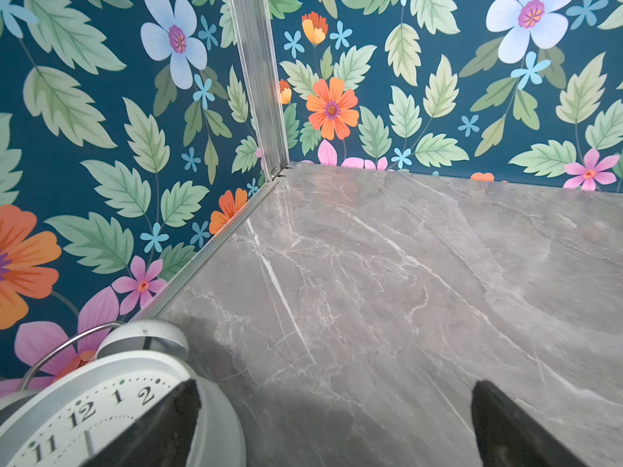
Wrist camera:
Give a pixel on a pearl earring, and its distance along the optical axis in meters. I don't see the pearl earring anywhere in the frame.
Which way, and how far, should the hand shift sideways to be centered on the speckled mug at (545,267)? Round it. I don't see a speckled mug.
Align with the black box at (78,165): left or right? This photo doesn't show any black box.
